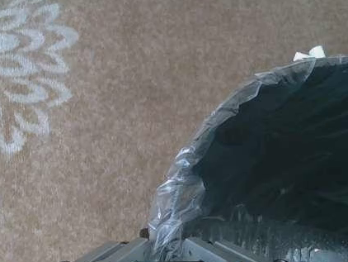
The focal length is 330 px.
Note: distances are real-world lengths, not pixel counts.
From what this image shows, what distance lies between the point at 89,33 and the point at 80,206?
0.27 metres

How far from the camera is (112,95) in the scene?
1.579 feet

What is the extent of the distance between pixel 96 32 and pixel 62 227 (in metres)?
0.30

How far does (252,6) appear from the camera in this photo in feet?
1.92

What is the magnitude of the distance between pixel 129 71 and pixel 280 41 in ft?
0.85

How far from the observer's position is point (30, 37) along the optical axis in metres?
0.48

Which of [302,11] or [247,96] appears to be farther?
[302,11]

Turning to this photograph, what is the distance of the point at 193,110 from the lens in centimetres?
49.9

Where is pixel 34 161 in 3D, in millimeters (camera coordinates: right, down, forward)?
(-189, 41, 426)

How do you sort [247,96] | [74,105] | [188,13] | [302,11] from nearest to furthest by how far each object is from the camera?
[247,96] → [74,105] → [188,13] → [302,11]

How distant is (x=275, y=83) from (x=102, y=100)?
1.065ft

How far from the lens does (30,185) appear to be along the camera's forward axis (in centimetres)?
41.5

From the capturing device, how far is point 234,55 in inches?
21.51

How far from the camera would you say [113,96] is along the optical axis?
481 mm

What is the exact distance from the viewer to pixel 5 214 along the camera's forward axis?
1.300 feet

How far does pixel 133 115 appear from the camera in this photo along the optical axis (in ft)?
1.57

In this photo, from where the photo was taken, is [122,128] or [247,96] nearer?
[247,96]

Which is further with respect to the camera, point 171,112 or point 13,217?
point 171,112

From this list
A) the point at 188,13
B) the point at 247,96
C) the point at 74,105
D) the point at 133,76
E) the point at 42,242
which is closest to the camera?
the point at 247,96

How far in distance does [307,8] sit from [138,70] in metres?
0.33

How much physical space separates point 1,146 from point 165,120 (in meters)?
0.23

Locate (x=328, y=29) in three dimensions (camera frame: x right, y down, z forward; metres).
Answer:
(0.265, -0.174, 0.602)

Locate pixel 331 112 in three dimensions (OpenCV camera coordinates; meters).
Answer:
(0.107, -0.012, 0.234)
